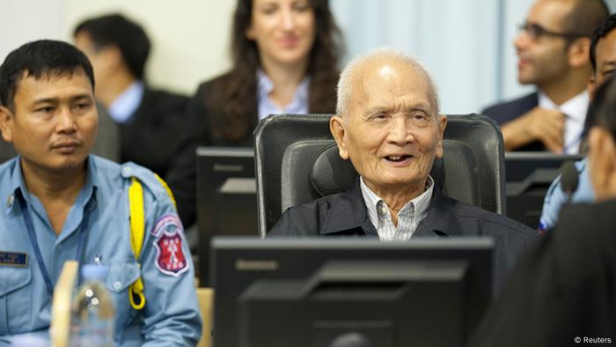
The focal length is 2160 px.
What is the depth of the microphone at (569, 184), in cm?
485.9
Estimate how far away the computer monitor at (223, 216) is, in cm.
608.2
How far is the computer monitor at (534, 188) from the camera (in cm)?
587.9
